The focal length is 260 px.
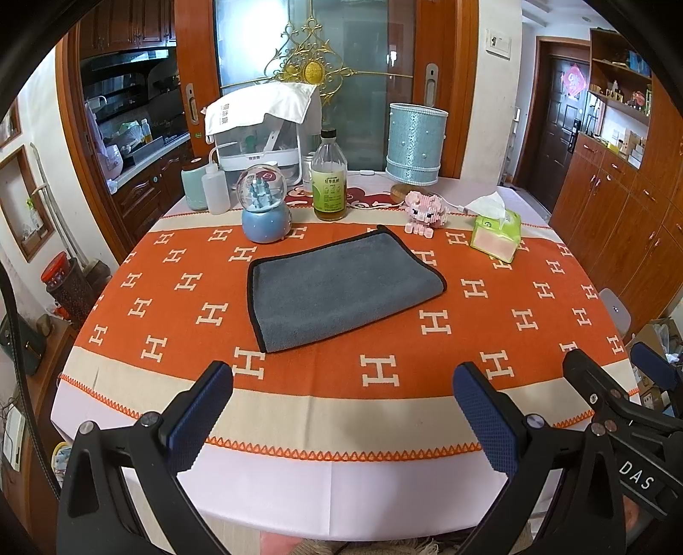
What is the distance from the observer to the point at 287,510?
20.2cm

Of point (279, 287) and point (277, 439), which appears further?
point (279, 287)

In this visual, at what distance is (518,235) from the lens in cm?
43.8

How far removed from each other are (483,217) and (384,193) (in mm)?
286

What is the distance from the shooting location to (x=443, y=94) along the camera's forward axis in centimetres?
59.2

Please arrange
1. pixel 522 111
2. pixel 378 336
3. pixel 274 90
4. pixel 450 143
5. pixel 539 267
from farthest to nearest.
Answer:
pixel 522 111 > pixel 450 143 > pixel 274 90 > pixel 539 267 > pixel 378 336

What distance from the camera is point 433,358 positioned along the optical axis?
33.2cm

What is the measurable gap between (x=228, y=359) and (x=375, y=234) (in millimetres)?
344

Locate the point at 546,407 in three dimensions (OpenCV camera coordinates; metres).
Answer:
(0.295, 0.169, 0.259)

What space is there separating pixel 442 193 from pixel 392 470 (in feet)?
2.295

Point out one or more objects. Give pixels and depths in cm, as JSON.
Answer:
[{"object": "table", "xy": [342, 478], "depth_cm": 23.0}, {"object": "towel", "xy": [342, 290], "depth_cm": 40.4}]

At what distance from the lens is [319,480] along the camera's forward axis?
9.02 inches

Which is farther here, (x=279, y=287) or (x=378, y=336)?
(x=279, y=287)

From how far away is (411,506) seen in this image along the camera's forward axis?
203mm

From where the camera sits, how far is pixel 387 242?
485 mm

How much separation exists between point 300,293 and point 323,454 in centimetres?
23.5

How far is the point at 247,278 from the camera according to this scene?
15.80 inches

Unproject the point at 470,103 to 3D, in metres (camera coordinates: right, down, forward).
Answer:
(0.403, -0.574, 0.586)
